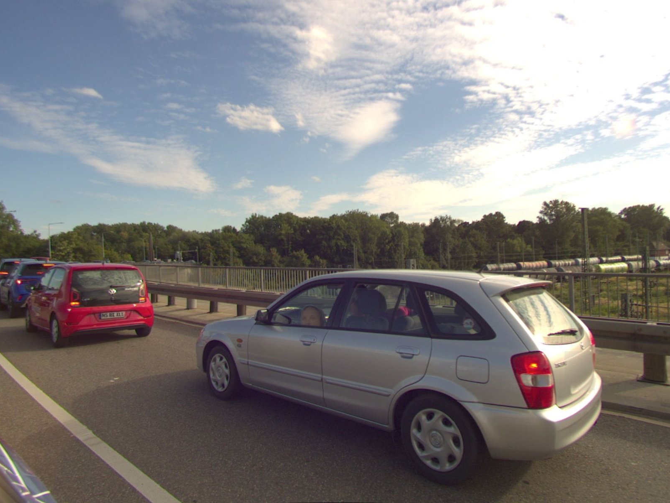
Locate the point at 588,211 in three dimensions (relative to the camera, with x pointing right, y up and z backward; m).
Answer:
(32.71, 4.97, -53.73)

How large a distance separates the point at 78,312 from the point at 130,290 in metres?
0.93

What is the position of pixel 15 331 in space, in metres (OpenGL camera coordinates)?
(-7.12, -1.73, -9.37)

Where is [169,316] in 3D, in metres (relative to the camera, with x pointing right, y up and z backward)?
(-4.40, -1.68, -11.14)

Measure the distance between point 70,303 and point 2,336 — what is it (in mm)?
2820

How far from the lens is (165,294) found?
12143 mm

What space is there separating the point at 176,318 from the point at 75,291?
3.63 meters

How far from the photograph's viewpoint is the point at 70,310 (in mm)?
7169

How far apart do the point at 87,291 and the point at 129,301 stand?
27.6 inches

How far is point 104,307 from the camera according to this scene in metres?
7.54

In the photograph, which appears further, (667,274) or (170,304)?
(170,304)

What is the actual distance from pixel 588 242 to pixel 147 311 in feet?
193

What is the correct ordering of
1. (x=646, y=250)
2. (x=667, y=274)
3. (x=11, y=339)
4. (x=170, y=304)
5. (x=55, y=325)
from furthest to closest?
1. (x=646, y=250)
2. (x=170, y=304)
3. (x=11, y=339)
4. (x=55, y=325)
5. (x=667, y=274)

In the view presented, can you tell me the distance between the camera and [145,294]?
814 centimetres

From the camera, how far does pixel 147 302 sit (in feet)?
26.6

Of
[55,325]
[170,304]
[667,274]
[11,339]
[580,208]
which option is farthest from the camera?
[580,208]

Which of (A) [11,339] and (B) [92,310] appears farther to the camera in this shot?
(A) [11,339]

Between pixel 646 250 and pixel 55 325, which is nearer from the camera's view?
pixel 55 325

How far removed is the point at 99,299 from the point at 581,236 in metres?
59.4

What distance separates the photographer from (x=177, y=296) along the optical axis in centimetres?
1169

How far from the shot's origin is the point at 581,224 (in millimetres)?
54108

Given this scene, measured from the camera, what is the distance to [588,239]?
177 ft

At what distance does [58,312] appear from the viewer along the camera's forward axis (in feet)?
23.4
